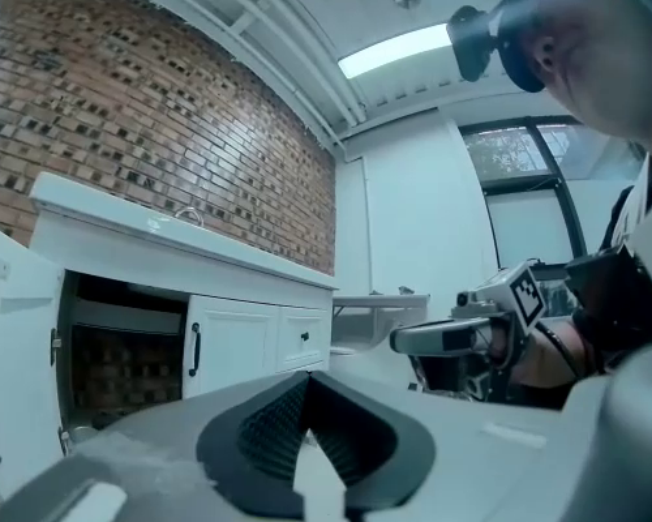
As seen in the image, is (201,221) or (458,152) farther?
(458,152)

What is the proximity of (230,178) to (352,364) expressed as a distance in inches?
53.27

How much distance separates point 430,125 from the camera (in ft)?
6.729

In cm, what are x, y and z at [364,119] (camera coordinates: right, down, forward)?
(55.6, -189.0, 234.3)

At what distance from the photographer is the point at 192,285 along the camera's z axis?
1.298 ft

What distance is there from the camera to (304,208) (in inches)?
66.33

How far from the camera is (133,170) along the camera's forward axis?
56.9cm

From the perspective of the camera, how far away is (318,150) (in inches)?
80.84

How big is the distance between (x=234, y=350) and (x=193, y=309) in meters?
0.165

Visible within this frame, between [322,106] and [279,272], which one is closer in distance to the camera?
[279,272]

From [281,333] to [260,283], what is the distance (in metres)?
0.191

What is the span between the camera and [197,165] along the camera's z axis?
33.05 inches

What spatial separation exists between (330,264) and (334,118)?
1.994m

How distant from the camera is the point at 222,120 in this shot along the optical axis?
973 millimetres

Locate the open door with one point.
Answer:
(4, 362)

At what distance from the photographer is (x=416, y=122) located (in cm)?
215.6

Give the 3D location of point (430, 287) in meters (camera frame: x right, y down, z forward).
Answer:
(0.924, 0.227, 1.649)

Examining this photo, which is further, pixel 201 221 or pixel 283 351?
pixel 201 221
